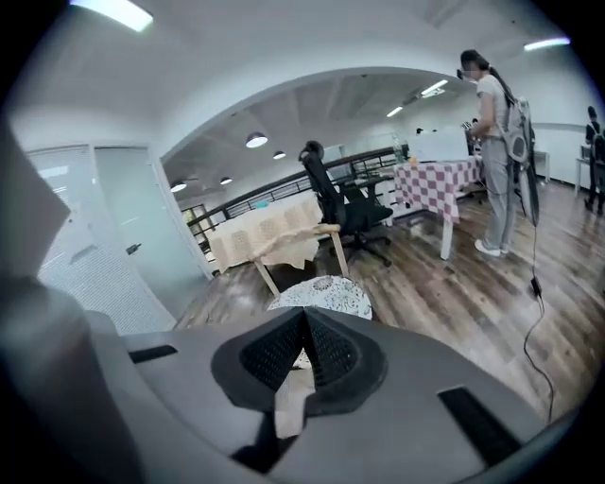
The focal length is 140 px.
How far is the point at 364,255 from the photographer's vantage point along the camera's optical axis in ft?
4.70

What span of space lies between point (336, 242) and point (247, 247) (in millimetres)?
555

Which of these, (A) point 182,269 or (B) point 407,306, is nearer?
(B) point 407,306

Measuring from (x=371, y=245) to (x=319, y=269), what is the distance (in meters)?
0.68

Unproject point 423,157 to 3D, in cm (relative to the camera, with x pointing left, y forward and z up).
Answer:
(-112.8, 99.4, 76.2)

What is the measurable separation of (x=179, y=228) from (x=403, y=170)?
3.03 metres

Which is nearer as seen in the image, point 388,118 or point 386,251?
point 386,251

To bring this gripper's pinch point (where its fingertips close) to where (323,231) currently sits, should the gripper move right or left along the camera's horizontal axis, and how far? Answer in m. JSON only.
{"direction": "right", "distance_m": 0.092}

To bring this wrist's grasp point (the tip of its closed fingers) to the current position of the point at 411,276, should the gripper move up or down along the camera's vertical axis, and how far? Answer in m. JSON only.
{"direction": "down", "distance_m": 0.252}

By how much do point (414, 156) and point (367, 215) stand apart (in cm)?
87.7

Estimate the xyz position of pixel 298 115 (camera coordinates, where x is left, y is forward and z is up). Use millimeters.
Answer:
(146, 3742, 3937)

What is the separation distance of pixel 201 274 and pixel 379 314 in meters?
2.58

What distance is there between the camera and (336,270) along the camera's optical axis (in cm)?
137.3

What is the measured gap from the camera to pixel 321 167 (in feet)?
2.95

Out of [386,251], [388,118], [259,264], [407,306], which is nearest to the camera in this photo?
[259,264]

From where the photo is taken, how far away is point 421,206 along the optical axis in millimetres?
1037

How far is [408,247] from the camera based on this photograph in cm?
127.2

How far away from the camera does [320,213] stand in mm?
1048

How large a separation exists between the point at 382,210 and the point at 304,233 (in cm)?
83.2

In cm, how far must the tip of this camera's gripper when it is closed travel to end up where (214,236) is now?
102.6

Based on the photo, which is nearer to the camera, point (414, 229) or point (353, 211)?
point (353, 211)

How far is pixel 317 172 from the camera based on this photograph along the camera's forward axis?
954 millimetres

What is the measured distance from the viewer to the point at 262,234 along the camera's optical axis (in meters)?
0.82

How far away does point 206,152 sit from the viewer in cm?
344.3

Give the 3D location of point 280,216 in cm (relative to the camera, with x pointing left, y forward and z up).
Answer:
(13.5, 84.0, 13.5)

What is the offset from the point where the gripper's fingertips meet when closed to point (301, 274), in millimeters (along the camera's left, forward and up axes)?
(12, 1400, -337)

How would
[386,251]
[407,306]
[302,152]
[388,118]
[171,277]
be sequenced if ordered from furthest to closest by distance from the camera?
1. [388,118]
2. [171,277]
3. [386,251]
4. [302,152]
5. [407,306]
